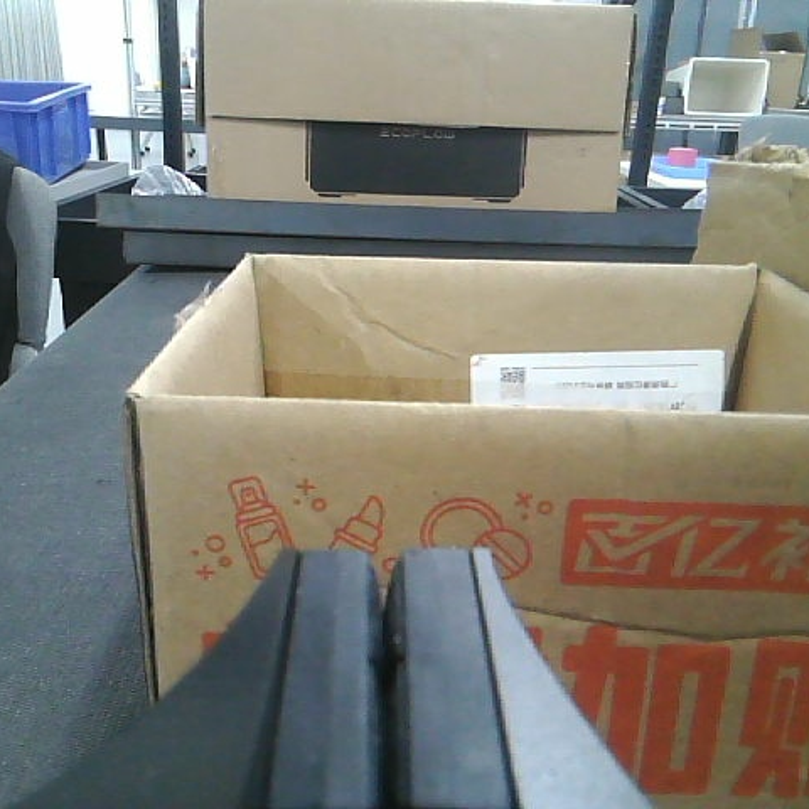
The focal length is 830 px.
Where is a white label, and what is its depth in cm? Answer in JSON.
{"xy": [583, 380], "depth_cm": 33.7}
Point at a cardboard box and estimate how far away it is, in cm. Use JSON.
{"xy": [393, 101], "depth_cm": 94.3}
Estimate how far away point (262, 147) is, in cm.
97.2
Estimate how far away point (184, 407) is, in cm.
21.0
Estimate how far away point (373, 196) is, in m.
0.994
